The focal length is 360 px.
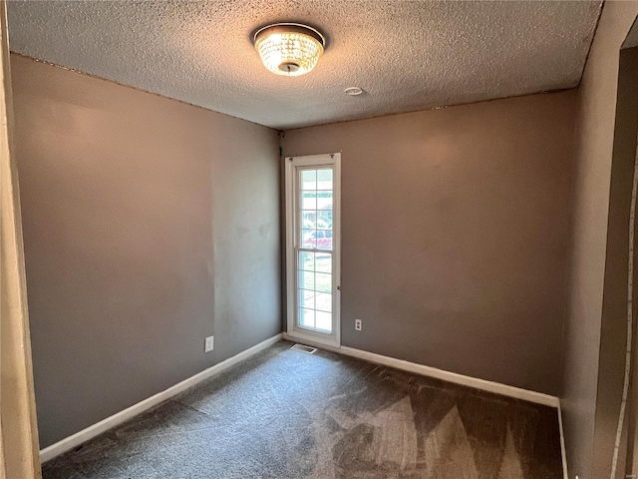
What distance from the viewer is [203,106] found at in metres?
2.99

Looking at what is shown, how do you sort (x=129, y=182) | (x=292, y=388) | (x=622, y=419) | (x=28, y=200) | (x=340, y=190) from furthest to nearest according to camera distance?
(x=340, y=190), (x=292, y=388), (x=129, y=182), (x=28, y=200), (x=622, y=419)

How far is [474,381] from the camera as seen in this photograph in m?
3.04

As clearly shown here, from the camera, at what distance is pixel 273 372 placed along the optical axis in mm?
3295

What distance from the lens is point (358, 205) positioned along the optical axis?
11.5ft

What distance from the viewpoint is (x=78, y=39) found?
5.90 feet

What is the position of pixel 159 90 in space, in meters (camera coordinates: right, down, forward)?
(-1.14, -1.06, 2.58)

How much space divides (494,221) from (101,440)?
3195 millimetres

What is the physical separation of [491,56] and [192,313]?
9.22 feet

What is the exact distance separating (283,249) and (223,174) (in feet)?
3.73

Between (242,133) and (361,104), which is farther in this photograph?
(242,133)

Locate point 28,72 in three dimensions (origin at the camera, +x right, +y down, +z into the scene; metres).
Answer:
(-1.62, -0.93, 2.02)

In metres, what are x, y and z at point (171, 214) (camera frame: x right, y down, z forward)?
(-1.15, -0.20, 2.84)

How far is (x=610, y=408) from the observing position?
1.21 m

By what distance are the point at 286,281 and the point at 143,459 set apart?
2.17 m

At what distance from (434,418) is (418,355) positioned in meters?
0.76

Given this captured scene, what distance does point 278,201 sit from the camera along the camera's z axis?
396 cm

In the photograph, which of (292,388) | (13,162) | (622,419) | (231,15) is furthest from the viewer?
(292,388)

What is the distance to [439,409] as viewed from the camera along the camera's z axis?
271cm

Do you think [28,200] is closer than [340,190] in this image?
Yes

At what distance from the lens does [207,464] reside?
2.15m

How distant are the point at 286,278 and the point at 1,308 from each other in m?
3.30
